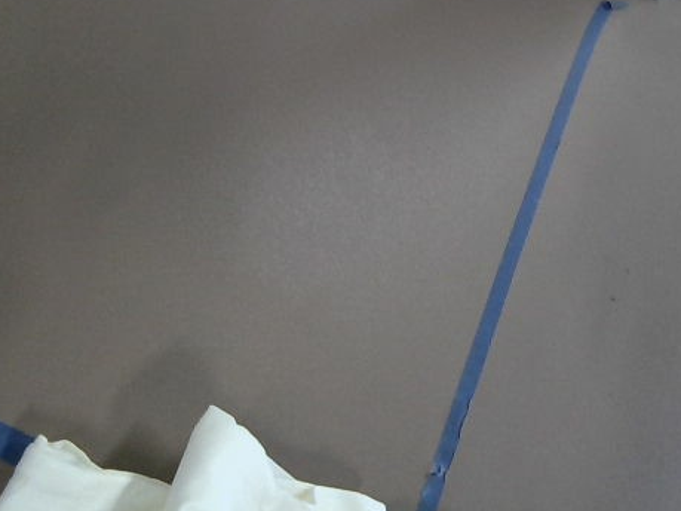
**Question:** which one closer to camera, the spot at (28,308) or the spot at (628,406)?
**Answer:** spot at (28,308)

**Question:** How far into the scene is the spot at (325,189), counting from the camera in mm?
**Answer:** 255

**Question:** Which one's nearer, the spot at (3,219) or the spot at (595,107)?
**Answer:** spot at (3,219)

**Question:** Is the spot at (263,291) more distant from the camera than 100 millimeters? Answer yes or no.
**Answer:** Yes.

